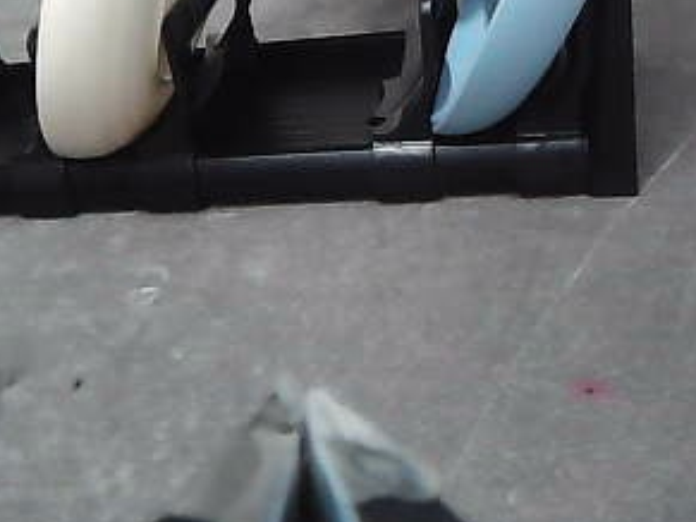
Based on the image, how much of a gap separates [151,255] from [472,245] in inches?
4.62

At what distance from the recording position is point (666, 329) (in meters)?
0.32

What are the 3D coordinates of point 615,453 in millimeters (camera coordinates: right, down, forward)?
(69, 50, 285)

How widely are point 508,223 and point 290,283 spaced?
3.08 inches

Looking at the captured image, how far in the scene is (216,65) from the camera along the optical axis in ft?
1.48

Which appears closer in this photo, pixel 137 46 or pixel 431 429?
pixel 431 429

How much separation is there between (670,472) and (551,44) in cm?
12.9

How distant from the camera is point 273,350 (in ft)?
1.12

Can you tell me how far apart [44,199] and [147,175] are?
4.6 centimetres

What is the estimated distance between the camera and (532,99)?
15.16 inches

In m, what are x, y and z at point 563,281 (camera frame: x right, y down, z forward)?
(0.068, 0.006, 0.346)

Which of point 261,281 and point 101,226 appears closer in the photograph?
point 261,281

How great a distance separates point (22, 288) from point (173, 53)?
0.10 meters

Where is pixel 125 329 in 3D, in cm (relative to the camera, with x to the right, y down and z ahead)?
(-7.5, 2.3, 36.1)

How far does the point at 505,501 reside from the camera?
0.912ft

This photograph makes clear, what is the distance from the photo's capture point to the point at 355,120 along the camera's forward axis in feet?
1.45

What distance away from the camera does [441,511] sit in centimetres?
9.9

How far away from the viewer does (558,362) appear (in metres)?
0.32

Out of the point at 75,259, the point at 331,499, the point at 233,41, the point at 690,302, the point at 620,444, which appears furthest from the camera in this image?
the point at 233,41

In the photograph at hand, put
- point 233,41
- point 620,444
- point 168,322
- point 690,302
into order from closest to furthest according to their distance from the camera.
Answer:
point 620,444, point 690,302, point 168,322, point 233,41

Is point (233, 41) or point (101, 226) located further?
point (233, 41)

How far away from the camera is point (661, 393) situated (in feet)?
0.99

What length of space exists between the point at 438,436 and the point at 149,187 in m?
0.17
